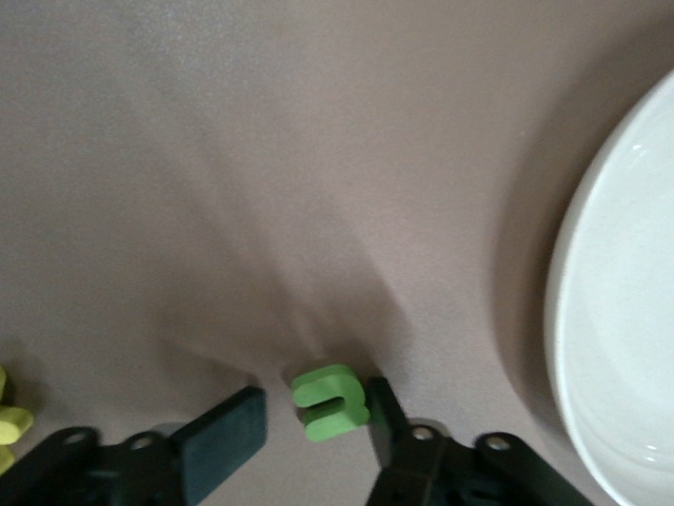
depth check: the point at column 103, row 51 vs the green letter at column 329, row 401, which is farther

The green letter at column 329, row 401

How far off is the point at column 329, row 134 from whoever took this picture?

132 millimeters

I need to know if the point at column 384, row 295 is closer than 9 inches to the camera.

Yes

